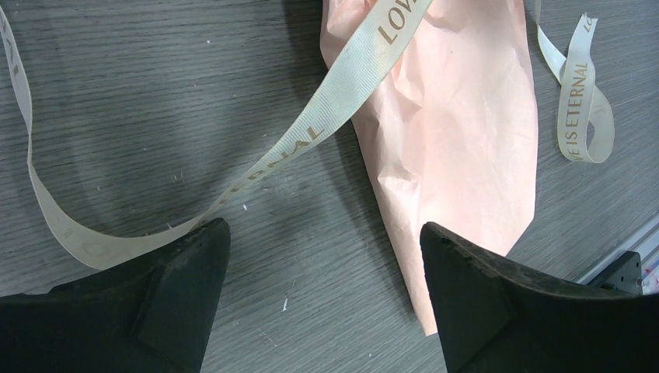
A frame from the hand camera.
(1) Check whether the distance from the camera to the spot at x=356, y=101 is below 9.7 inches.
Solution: yes
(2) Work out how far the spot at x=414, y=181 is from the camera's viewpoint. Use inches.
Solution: 6.6 inches
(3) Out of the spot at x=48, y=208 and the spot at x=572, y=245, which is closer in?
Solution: the spot at x=48, y=208
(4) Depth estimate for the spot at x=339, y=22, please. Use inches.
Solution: 5.7 inches
